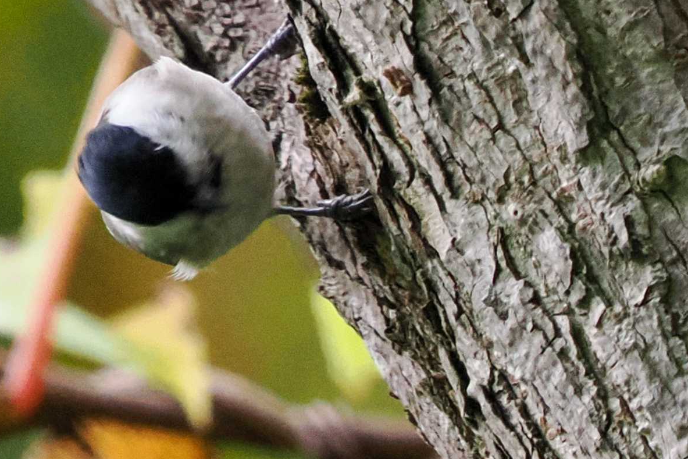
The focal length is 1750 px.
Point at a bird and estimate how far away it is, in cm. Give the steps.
Location: (188, 164)
Endpoints: (83, 145), (371, 200)
Apparent size = √((371 − 83)² + (200 − 145)²) = 293 px
Actual size ≈ 4.5 cm
Depth = focal length × actual size / apparent size = 1750 × 4.5 / 293 = 26.9 cm
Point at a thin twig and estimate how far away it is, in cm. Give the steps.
Location: (61, 239)
Endpoints: (15, 411), (122, 29)
Apparent size = √((122 − 15)² + (411 − 29)²) = 397 px
Actual size ≈ 8.0 cm
Depth = focal length × actual size / apparent size = 1750 × 8.0 / 397 = 35.3 cm
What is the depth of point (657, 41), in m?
0.206
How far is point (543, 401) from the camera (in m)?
0.218
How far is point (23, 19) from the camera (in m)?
0.522
